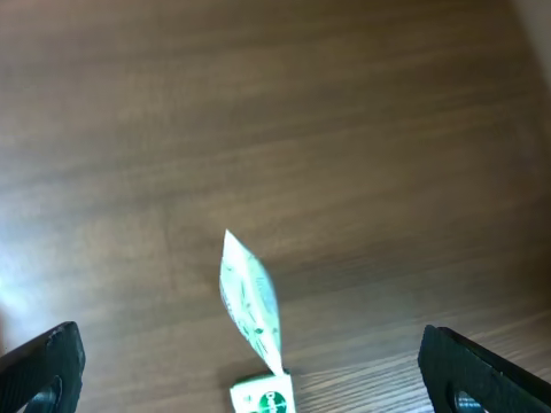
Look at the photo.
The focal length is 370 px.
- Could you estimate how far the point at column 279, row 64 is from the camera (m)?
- It's roughly 0.437 m from the lens.
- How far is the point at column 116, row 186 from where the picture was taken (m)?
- 0.392 m from the camera.
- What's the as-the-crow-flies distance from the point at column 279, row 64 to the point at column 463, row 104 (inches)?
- Around 8.9 in, point to point.
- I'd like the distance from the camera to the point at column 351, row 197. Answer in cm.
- The point at column 351, row 197 sits about 41.7 cm away.
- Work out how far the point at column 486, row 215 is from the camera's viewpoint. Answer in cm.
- Approximately 43.0 cm.
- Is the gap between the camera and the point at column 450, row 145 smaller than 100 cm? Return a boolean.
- true
